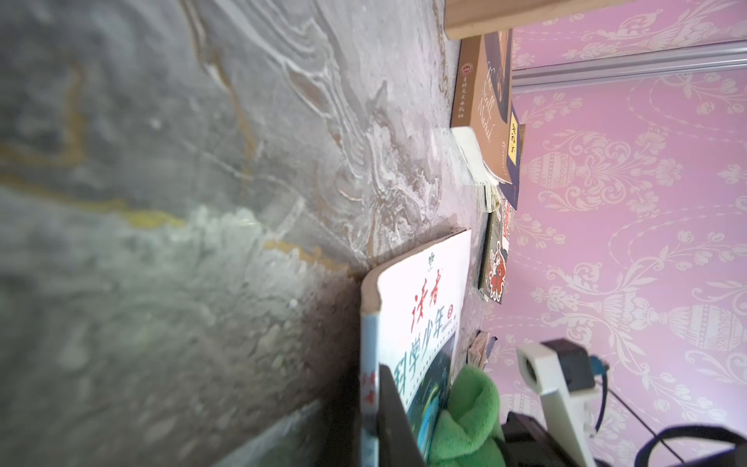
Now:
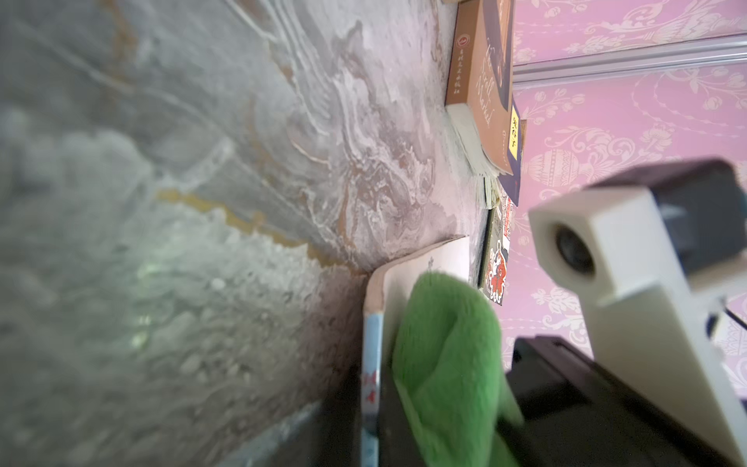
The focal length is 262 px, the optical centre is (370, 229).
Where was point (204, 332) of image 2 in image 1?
[285, 338]
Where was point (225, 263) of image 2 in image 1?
[298, 287]
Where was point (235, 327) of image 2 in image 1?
[302, 334]
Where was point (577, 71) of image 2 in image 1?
[574, 76]
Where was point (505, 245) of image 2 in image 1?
[505, 246]
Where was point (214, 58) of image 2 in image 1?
[295, 142]
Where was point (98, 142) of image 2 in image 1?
[237, 217]
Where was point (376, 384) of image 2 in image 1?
moved
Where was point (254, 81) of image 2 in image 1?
[317, 151]
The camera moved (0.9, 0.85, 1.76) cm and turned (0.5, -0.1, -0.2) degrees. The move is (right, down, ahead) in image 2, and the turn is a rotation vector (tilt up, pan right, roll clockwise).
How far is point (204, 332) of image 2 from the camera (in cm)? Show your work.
In image 1: (285, 338)
Lens distortion: small
Corrected for the turn = (285, 338) rotated by (-0.5, 0.1, 0.2) degrees = (285, 340)
Shift in x = 285 - 204 = 81 px
Pixels from centre = 285 - 370 = -85 px
Depth = (focal length * move right - pixels from centre * move ahead) / shift = (262 * 0.9 - (-85) * 1.76) / 81 = (235.8 - (-149.6)) / 81 = 385.4 / 81 = 4.8 cm
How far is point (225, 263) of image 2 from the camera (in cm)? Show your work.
In image 1: (298, 287)
Lens distortion: small
Corrected for the turn = (298, 287) rotated by (-0.5, 0.1, 0.2) degrees = (298, 289)
Shift in x = 298 - 225 = 73 px
Pixels from centre = 298 - 370 = -72 px
Depth = (focal length * move right - pixels from centre * move ahead) / shift = (262 * 0.9 - (-72) * 1.76) / 73 = (235.8 - (-126.72)) / 73 = 362.52 / 73 = 5.0 cm
